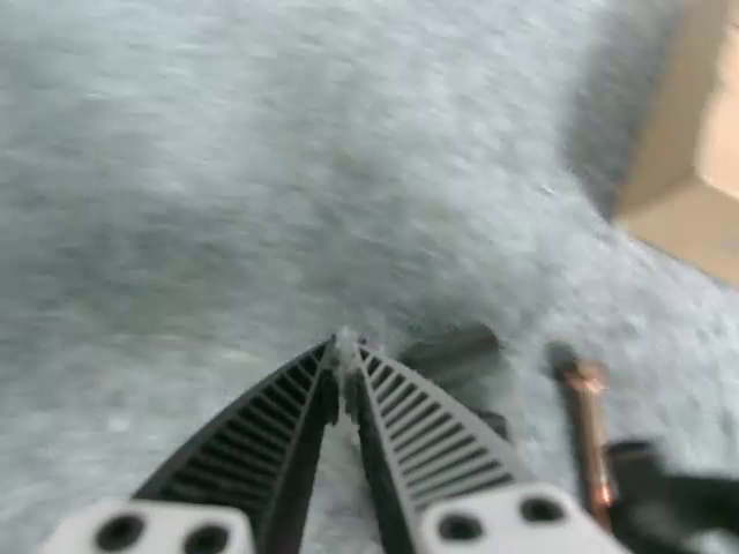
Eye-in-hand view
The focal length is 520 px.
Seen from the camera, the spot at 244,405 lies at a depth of 4.1 inches.
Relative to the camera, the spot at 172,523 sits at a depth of 2.8 inches.
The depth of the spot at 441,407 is 4.0 inches.
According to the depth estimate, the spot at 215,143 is 8.2 inches from the camera.
